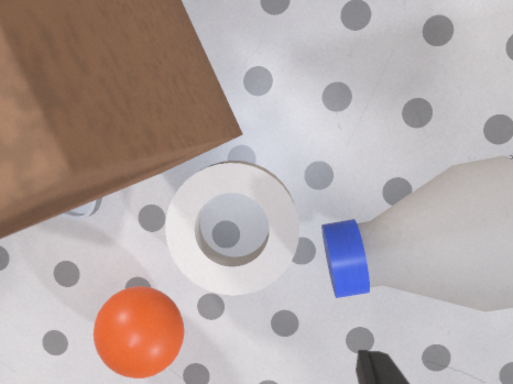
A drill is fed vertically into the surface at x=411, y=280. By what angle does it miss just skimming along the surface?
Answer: about 50°
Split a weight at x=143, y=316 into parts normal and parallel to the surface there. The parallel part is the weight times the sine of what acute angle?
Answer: about 43°
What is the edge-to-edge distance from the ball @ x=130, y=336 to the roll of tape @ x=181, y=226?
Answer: about 1.3 cm
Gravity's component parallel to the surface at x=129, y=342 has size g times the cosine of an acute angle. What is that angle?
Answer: about 83°
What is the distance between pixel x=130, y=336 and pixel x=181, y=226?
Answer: about 5.0 cm
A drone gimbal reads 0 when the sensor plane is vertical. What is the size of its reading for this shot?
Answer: about 83°
